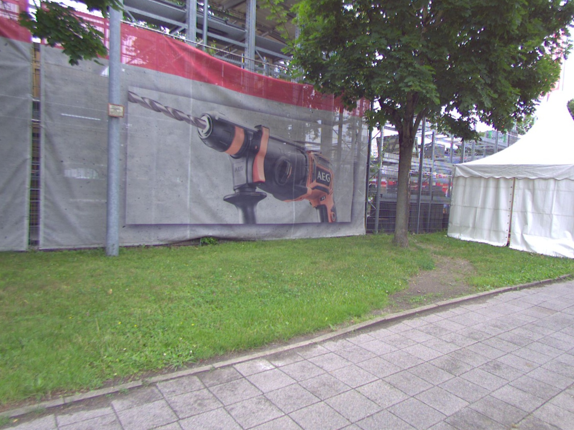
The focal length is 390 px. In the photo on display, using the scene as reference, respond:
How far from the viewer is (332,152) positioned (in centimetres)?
1046

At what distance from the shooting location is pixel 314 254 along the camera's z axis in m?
7.56

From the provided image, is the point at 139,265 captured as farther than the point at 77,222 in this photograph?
No

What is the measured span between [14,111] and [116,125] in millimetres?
1498

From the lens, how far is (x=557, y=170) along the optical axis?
9.65 metres

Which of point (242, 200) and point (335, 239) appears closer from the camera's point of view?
point (242, 200)

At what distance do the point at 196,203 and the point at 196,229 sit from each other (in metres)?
0.54

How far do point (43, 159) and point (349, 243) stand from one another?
6.15m

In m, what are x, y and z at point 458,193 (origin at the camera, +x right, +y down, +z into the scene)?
(5.42, -0.67, 11.96)

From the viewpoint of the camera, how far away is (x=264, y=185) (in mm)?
9384

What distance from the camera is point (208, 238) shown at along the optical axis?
8.61 meters

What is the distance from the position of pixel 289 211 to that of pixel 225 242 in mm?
1838

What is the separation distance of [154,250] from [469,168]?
9.35 metres

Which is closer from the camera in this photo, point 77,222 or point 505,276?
point 505,276

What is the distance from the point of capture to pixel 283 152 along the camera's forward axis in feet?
31.4

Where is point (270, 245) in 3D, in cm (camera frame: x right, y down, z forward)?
(-36, 63, 862)

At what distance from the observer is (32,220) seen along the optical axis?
7738 mm

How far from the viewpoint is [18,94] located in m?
6.65

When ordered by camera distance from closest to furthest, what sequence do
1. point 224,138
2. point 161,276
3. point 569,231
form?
1. point 161,276
2. point 224,138
3. point 569,231

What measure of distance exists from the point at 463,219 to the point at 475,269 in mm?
4986

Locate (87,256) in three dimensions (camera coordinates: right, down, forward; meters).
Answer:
(-3.32, 0.66, 6.78)

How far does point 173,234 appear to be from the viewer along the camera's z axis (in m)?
8.18

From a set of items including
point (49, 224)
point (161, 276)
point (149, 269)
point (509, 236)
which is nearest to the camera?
point (161, 276)
